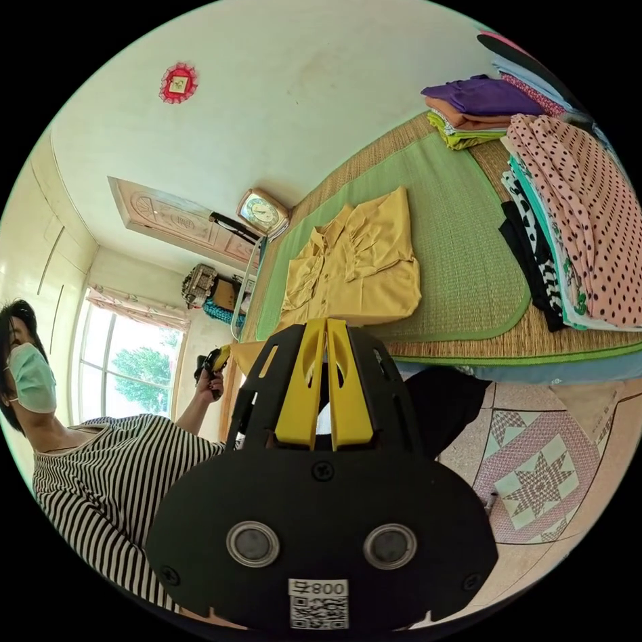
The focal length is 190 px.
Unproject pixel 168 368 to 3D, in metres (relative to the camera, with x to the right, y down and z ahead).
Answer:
(-2.736, 0.840, 2.697)

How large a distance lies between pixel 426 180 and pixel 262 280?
1.194 meters

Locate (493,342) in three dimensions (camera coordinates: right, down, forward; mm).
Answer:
(292, 35, 239)

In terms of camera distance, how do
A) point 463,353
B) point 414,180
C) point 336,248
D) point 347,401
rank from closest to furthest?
1. point 347,401
2. point 463,353
3. point 414,180
4. point 336,248

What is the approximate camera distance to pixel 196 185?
1.000 m

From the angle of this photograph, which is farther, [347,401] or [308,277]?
[308,277]

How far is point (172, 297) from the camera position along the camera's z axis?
274.2 centimetres

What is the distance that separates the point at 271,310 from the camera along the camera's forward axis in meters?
1.041

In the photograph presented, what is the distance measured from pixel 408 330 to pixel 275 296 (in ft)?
2.673

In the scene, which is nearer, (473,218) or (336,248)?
(473,218)

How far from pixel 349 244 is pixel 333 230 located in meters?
0.156

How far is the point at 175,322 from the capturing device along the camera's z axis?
2.708m

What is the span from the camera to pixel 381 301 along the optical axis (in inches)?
18.07

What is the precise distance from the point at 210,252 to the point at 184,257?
55.6 cm

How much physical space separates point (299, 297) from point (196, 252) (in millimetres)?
2166

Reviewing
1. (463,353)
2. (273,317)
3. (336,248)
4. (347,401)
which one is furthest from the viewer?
(273,317)

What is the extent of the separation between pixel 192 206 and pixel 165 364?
109.06 inches

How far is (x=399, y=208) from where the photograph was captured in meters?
0.456

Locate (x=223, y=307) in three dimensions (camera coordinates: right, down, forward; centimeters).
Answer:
(-149.8, -21.7, 269.8)

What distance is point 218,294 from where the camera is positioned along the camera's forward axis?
2.621 m

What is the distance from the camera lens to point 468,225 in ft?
1.034

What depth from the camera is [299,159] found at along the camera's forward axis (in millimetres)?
857
